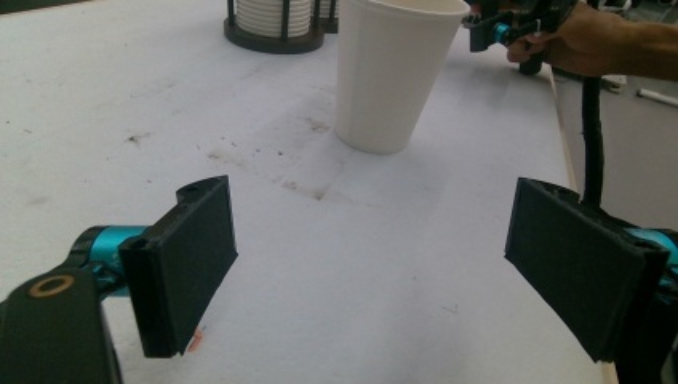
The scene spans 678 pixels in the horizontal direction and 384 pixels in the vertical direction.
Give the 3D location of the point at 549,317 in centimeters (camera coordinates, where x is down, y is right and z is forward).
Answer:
(5.6, 9.3, 15.3)

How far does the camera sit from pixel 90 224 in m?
0.156

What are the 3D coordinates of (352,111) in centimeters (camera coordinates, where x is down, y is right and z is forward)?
(-5.1, 0.8, 22.0)

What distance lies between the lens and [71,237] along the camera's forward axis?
149mm

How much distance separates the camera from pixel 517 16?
338 millimetres

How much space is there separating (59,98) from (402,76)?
8.87 inches

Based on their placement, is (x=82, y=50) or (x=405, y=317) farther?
(x=82, y=50)

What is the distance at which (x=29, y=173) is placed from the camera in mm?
175

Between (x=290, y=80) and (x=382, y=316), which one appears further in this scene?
(x=290, y=80)

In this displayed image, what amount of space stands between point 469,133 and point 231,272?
0.696 ft

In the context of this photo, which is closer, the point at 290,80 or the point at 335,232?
the point at 335,232

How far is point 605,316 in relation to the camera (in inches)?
2.67

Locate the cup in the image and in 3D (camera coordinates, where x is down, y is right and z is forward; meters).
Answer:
[392,72], at (-0.067, 0.030, 0.196)

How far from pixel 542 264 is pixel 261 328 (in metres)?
0.098

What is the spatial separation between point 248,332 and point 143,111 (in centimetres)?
17.8

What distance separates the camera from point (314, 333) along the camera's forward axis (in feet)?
0.434

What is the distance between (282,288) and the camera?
145 millimetres

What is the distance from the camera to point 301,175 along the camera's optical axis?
0.669 ft
